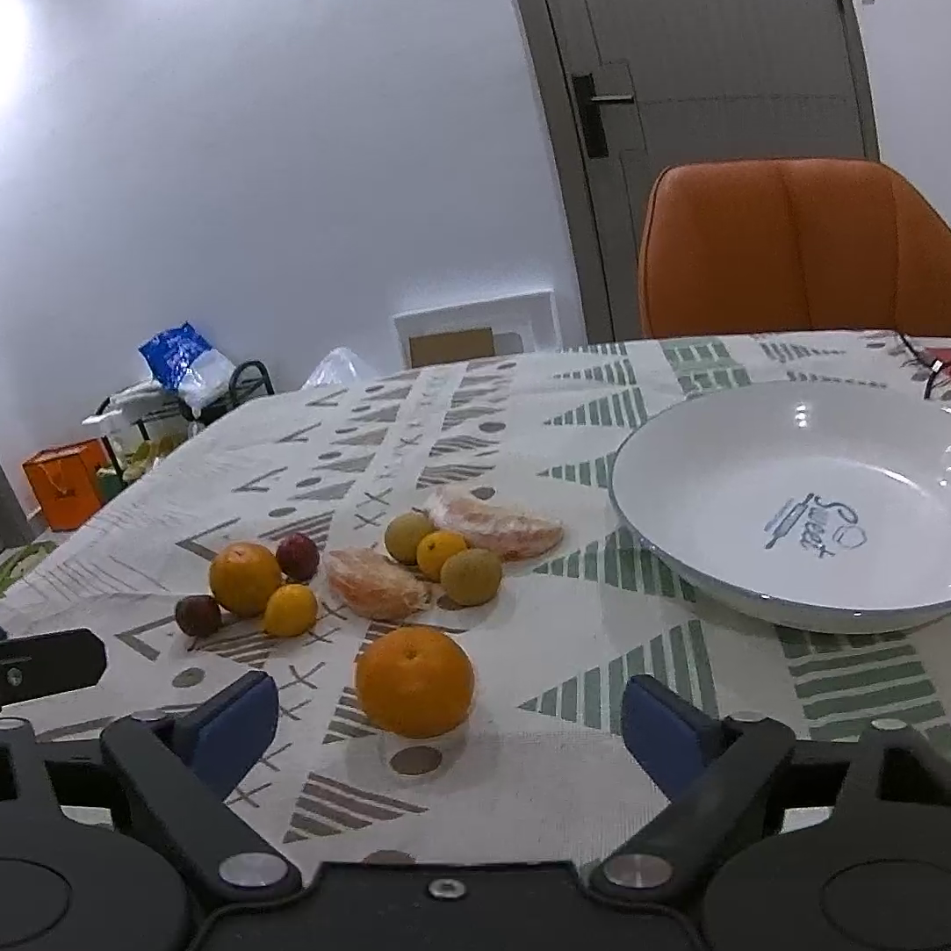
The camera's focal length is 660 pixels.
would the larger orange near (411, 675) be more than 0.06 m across No
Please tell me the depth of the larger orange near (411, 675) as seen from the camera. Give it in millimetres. Close to 228 mm.
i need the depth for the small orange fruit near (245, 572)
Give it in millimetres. Its depth is about 325 mm.
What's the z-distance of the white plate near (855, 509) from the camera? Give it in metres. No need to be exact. I'd estimate 0.28 m.
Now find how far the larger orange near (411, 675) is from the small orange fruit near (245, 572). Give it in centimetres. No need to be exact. It comes to 14 cm.
